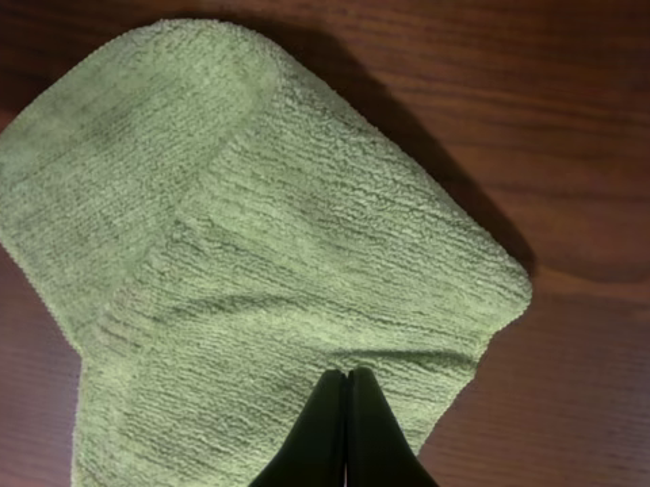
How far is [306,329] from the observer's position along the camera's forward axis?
20.0cm

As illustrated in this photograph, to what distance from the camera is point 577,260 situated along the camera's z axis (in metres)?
0.197

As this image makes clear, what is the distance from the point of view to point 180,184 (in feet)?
0.693

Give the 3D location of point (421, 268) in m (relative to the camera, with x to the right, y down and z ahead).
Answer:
(0.041, 0.011, 0.185)

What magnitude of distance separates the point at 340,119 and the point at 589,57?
109 mm

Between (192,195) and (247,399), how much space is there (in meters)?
0.098

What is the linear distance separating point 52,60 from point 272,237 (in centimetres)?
13.3

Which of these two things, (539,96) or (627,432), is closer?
(539,96)

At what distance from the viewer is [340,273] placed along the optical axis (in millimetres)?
189

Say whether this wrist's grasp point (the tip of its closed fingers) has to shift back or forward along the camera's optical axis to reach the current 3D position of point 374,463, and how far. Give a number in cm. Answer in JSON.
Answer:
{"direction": "back", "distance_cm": 3.6}

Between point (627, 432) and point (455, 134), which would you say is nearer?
point (455, 134)

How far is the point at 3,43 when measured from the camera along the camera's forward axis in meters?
0.206

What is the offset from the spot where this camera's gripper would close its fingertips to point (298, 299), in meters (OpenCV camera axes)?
(-0.015, -0.009, 0.102)

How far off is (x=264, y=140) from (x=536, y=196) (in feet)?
0.401

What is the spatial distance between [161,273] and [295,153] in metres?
0.081

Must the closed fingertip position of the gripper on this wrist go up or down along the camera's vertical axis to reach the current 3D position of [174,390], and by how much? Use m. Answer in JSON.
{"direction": "down", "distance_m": 0.034}

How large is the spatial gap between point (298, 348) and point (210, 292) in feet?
0.154

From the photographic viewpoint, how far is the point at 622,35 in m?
0.175

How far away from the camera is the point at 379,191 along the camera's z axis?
0.179m

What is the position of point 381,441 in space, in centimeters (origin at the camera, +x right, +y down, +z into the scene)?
(0.8, 2.9, 6.4)

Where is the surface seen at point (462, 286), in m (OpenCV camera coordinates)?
(0.059, 0.018, 0.187)

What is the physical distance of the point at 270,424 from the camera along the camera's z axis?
20.6cm

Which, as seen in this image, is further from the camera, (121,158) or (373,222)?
(121,158)

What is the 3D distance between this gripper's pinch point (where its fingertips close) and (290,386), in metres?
0.117

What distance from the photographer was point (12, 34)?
0.672 ft
